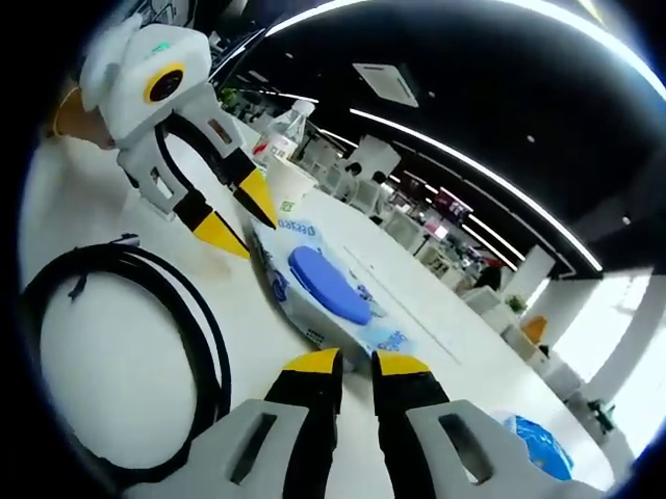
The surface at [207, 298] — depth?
about 0.132 m
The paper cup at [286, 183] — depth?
about 0.267 m
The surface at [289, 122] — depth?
about 0.293 m
